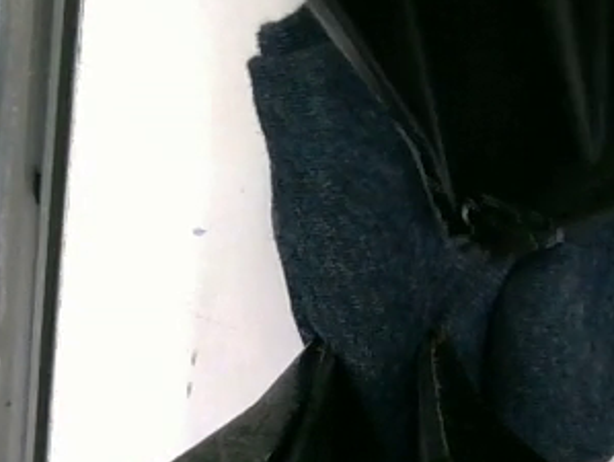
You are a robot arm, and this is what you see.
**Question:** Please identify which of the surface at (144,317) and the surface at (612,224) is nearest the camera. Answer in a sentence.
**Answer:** It looks like the surface at (612,224) is nearer.

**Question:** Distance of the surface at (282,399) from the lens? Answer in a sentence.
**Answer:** I'd say 11.2 centimetres.

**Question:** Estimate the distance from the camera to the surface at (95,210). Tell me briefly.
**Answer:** Somewhere near 18.1 centimetres.

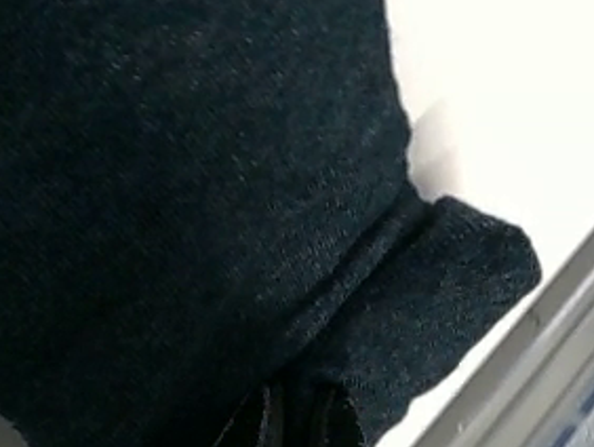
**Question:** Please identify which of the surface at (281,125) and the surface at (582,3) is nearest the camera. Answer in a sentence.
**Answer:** It looks like the surface at (281,125) is nearer.

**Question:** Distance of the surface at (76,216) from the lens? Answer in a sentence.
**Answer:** I'd say 10.5 centimetres.

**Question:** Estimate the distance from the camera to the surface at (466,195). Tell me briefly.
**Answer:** Somewhere near 18.5 centimetres.

